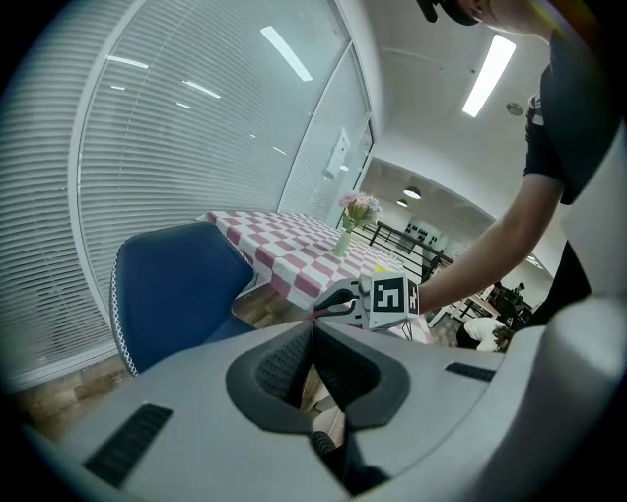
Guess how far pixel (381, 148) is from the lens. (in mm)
Pixel (381, 148) sits about 2558 mm away.

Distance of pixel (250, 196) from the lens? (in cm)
About 83.8 cm from the camera.

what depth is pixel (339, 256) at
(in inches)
Estimated at 29.0 in.

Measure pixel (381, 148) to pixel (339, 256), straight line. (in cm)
roughly 310.4 cm

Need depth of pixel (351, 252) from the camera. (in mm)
Close to 892 mm.

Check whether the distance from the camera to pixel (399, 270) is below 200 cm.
yes

